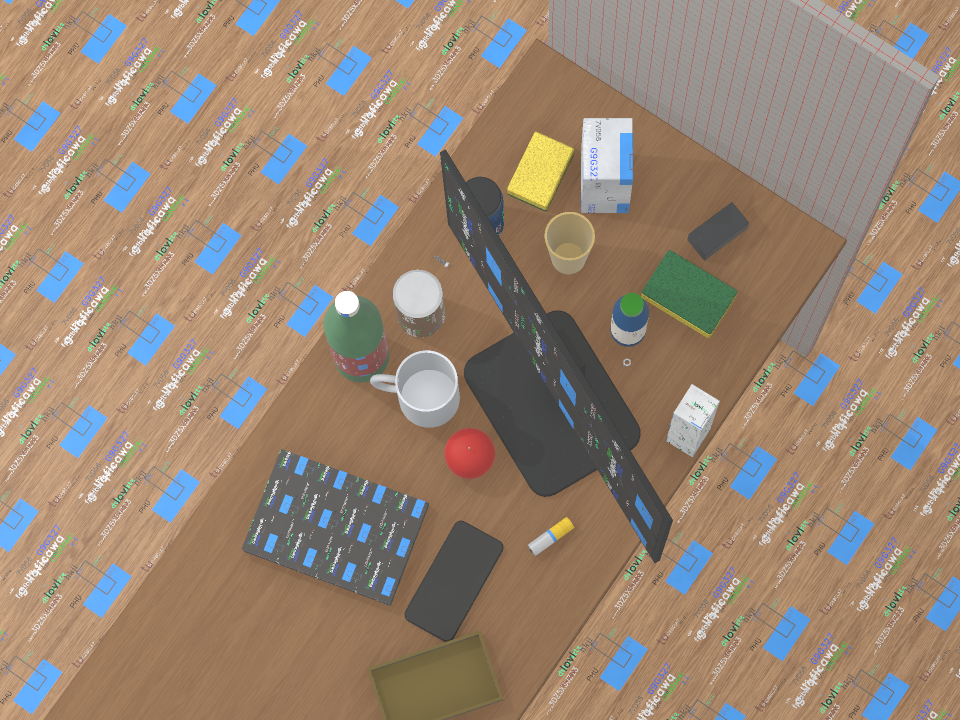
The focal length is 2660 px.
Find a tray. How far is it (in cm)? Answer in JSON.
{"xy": [437, 681], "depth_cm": 352.3}
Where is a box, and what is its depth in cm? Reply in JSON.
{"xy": [718, 231], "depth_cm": 362.1}
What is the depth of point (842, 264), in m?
3.93
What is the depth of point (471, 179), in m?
3.54
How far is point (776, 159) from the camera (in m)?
3.69
